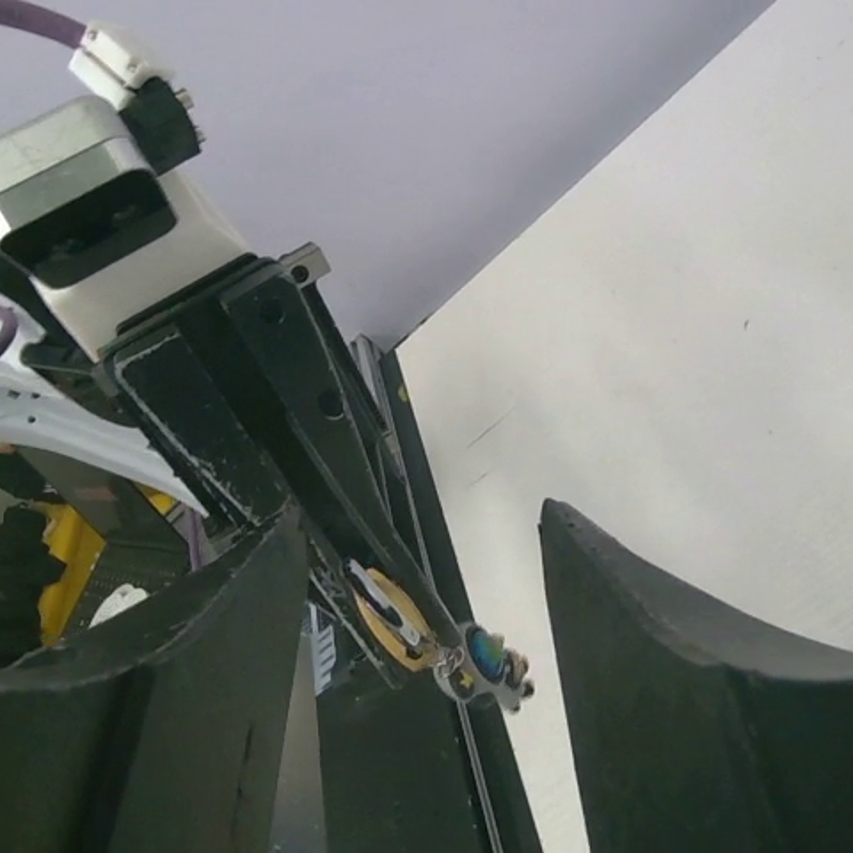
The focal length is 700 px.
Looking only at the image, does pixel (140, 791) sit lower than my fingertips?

Yes.

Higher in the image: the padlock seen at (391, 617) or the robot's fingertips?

The robot's fingertips are higher in the image.

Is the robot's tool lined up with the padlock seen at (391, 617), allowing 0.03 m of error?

No.

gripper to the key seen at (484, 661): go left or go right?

For the key seen at (484, 661), it's right.

